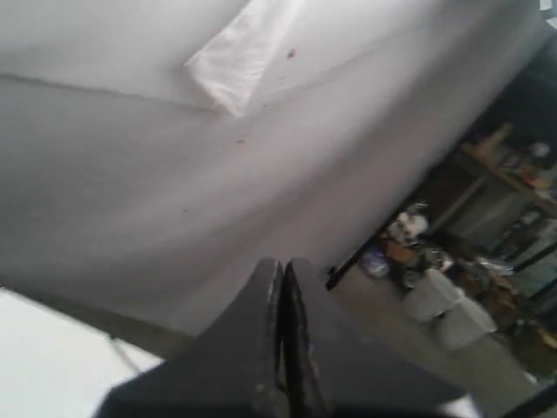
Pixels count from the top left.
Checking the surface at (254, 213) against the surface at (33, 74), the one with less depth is the surface at (33, 74).
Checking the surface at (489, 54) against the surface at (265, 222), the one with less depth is the surface at (489, 54).
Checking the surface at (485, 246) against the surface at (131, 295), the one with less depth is the surface at (131, 295).
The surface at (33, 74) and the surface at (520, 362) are 2809 millimeters apart.
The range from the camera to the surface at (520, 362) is 2531 millimeters.
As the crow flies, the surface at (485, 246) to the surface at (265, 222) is 2052 millimeters.
